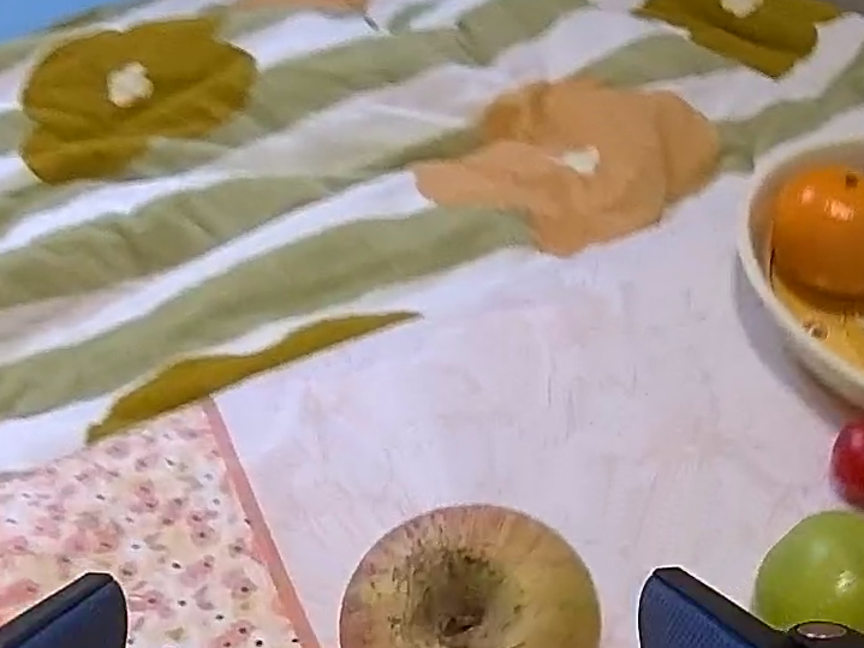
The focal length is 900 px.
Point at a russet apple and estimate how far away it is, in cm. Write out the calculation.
Pixel: (468, 618)
Opposite edges: (339, 628), (600, 628)
Size in the image = 600 - 339 = 261 px
Actual size ≈ 7.1 cm
Distance = focal length × actual size / size in the image = 900 × 7.1 / 261 = 24.5 cm
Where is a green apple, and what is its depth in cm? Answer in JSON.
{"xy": [841, 569], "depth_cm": 23.5}
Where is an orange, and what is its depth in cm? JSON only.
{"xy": [834, 217], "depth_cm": 34.1}
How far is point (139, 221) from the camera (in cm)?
76.3
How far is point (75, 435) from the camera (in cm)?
64.2
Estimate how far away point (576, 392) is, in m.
0.354
